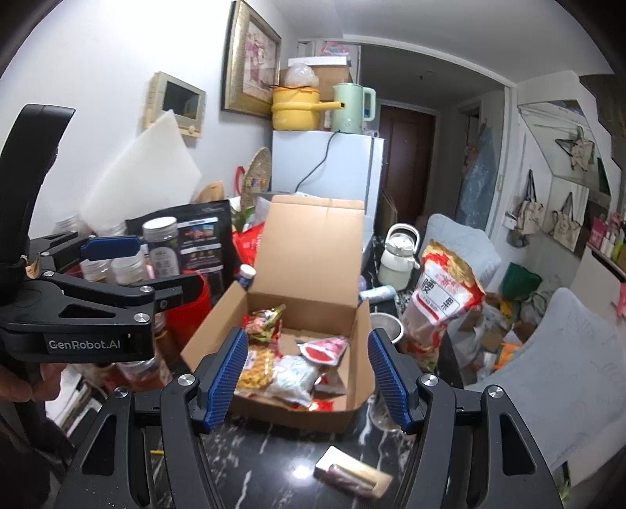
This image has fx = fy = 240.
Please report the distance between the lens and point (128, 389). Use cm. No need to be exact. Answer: Around 6 centimeters.
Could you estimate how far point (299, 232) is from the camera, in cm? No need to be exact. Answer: Around 54 centimeters.
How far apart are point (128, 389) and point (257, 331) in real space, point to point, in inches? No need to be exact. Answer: Around 14 inches.
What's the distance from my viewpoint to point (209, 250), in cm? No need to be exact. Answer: Around 47 centimeters.
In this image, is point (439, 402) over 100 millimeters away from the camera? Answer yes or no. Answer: No.
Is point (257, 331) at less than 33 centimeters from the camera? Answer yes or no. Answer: No.
